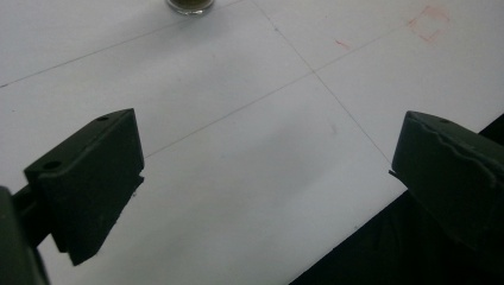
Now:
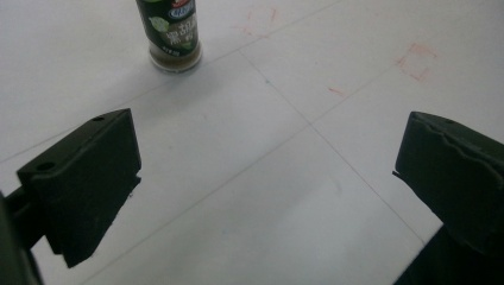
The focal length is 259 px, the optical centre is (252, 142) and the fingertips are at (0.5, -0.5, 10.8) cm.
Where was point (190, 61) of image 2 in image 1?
[204, 2]
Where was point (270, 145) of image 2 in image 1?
[273, 86]
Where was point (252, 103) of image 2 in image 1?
[260, 48]
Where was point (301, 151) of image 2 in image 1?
[302, 94]
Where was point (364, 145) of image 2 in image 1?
[364, 95]
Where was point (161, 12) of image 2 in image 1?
out of view
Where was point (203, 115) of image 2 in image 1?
[212, 54]
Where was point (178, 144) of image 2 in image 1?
[187, 77]
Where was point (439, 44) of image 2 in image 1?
[454, 8]
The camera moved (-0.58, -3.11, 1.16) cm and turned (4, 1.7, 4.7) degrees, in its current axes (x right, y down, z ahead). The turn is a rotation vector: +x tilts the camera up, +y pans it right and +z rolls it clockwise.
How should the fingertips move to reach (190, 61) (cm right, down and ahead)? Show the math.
In image 1: (204, 2)
Lens distortion: small
With the camera's turn undone = (204, 2) rotated by (-4, -1.7, -4.7) degrees = (187, 28)
Shift in y = 28 - 61 = -33 px
Pixels from centre = 28 - 142 = -114 px
Depth = (focal length * move down - pixels from centre * move ahead) / shift = (259 * (-3.11) - (-114) * 1.16) / (-33) = (-805.49 - (-132.24)) / (-33) = -673.25 / (-33) = 20.4 cm
Right of the camera = (x - centre x) * depth / focal length = (190 - 252) * 20.4 / 259 = -4.9 cm
Down from the camera = (y - centre y) * depth / focal length = (61 - 142) * 20.4 / 259 = -6.4 cm
Offset = (right, down, depth) - fingertips = (-4.9, -6.4, 20.4) - (0.5, -0.5, 10.8) = (-5.4, -5.9, 9.6) cm
Would closing now pinch that exact spot? no
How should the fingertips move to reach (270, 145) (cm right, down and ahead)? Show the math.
In image 1: (273, 86)
Lens distortion: small
With the camera's turn undone = (273, 86) rotated by (-4, -1.7, -4.7) degrees = (261, 104)
Shift in y = 104 - 145 = -41 px
Pixels from centre = 104 - 142 = -38 px
Depth = (focal length * move down - pixels from centre * move ahead) / shift = (259 * (-3.11) - (-38) * 1.16) / (-41) = (-805.49 - (-44.08)) / (-41) = -761.41 / (-41) = 18.6 cm
Right of the camera = (x - centre x) * depth / focal length = (270 - 252) * 18.6 / 259 = 1.3 cm
Down from the camera = (y - centre y) * depth / focal length = (145 - 142) * 18.6 / 259 = 0.2 cm
Offset = (right, down, depth) - fingertips = (1.3, 0.2, 18.6) - (0.5, -0.5, 10.8) = (0.8, 0.7, 7.8) cm
Would closing now pinch that exact spot? no
